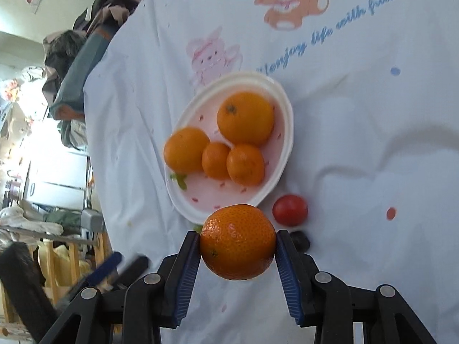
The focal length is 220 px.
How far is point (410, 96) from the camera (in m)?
0.144
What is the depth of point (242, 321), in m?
0.205
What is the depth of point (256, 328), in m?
0.191
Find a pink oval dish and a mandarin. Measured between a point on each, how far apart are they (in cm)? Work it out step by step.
Pink oval dish: at (284, 110), depth ≈ 22.0 cm
Mandarin: at (237, 241), depth ≈ 10.4 cm
Offset across the image ≈ 11.3 cm
Depth offset = 22.0 − 10.4 = 11.6 cm
Distance = √(offset across the image² + depth offset²) = √(11.3² + 11.6²) = 16.2 cm
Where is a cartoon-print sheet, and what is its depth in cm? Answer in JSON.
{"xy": [408, 143], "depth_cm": 14.6}
